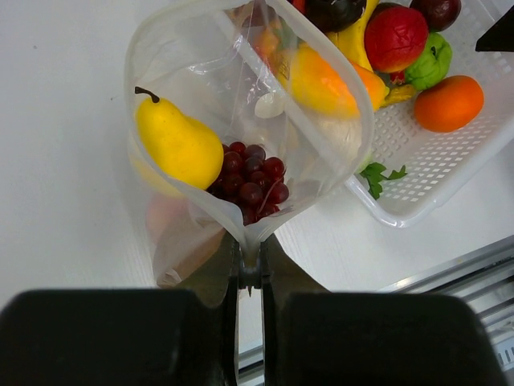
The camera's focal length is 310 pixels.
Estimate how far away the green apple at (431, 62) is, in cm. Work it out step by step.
True span ≈ 6.2 cm
Endpoints: (415, 87), (446, 42)
Span in pixels = √((446 − 415)² + (87 − 42)²) = 55 px
Depth = focal length × true span / span in pixels = 310 × 6.2 / 55 = 34.9 cm
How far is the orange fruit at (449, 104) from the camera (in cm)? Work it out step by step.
True span ≈ 5.9 cm
Endpoints: (437, 84), (462, 126)
Span in pixels = √((462 − 437)² + (126 − 84)²) = 49 px
Depth = focal length × true span / span in pixels = 310 × 5.9 / 49 = 37.3 cm
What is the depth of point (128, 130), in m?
0.381
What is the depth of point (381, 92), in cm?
32.7
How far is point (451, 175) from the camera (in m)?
0.330
